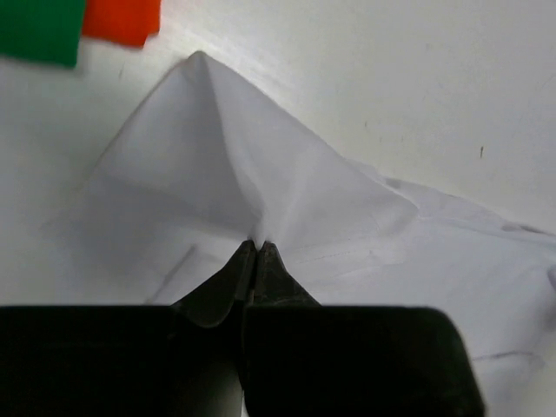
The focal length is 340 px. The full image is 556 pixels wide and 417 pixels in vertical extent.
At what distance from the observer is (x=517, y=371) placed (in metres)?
0.45

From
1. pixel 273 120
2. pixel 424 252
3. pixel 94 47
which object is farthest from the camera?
pixel 424 252

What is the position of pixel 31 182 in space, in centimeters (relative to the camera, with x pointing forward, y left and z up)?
(18.4, 13.1, 1.6)

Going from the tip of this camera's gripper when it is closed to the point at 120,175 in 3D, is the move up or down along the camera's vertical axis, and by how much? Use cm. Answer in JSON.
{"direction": "up", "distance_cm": 3.8}

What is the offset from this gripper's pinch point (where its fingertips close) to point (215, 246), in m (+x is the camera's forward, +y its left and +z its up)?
(0.086, 0.033, -0.007)

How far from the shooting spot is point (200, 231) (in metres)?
0.23

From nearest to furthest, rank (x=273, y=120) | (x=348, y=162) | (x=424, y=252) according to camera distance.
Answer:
(x=273, y=120), (x=348, y=162), (x=424, y=252)

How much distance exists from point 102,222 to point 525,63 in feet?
1.12

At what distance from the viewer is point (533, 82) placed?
286 millimetres

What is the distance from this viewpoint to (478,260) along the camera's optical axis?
0.34 m

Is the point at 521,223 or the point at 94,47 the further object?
the point at 521,223

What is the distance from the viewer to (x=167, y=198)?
212 millimetres

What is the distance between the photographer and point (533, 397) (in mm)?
495

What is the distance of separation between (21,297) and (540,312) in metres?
0.54

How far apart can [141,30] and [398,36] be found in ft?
0.54

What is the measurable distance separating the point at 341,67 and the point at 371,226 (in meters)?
0.12

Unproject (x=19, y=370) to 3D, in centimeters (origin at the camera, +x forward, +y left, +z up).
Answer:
(3.1, 2.3, -1.5)

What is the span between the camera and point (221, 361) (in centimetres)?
5.5

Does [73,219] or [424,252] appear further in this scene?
[424,252]

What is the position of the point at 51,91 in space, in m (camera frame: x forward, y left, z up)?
(0.173, 0.113, 0.062)

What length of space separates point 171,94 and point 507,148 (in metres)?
0.29

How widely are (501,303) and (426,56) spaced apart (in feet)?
0.98

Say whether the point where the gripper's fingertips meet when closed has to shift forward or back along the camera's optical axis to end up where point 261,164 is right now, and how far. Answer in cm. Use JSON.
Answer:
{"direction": "forward", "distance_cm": 7.3}

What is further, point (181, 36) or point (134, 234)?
point (134, 234)

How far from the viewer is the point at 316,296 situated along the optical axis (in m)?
0.28

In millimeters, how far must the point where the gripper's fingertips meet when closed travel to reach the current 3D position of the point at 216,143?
88

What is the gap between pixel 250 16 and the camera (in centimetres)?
19.3
